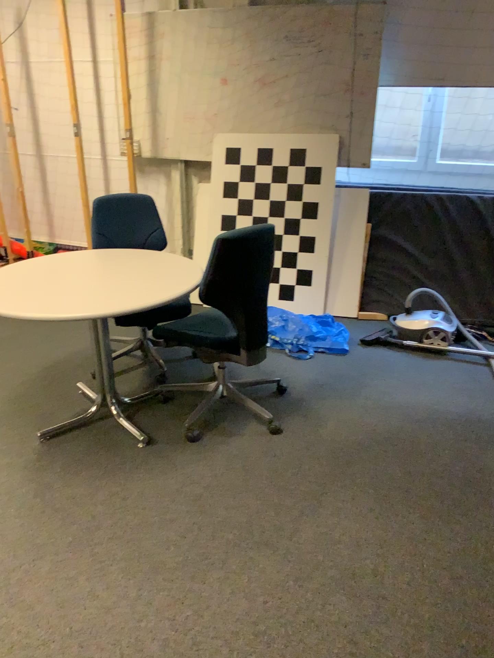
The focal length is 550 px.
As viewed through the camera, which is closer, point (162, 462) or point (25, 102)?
point (162, 462)

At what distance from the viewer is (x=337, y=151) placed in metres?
3.77

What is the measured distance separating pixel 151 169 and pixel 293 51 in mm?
1429

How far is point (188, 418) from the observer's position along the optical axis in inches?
106

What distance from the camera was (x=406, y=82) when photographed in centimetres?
366

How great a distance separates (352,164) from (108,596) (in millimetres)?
3103

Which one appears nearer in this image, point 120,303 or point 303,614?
point 303,614

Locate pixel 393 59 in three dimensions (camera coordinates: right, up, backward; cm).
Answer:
(99, 176, -366)

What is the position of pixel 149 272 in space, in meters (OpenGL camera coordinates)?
(-0.44, 0.23, -2.52)

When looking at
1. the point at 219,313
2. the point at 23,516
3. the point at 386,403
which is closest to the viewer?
the point at 23,516

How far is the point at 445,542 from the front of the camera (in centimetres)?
196

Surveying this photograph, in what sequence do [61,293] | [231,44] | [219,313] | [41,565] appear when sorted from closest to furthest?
[41,565] → [61,293] → [219,313] → [231,44]

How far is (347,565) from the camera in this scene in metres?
1.85

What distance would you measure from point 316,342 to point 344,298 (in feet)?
2.24

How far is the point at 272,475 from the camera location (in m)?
2.30

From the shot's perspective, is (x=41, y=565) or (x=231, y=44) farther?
(x=231, y=44)

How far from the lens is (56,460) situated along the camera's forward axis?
93.3 inches

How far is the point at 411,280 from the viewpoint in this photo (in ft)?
12.8

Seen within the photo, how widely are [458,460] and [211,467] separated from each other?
1081 millimetres

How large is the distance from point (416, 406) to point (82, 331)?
216cm

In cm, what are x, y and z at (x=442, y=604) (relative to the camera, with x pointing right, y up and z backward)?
(62, -89, -171)

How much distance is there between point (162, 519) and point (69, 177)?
12.1 feet

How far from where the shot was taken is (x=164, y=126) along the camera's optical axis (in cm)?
423
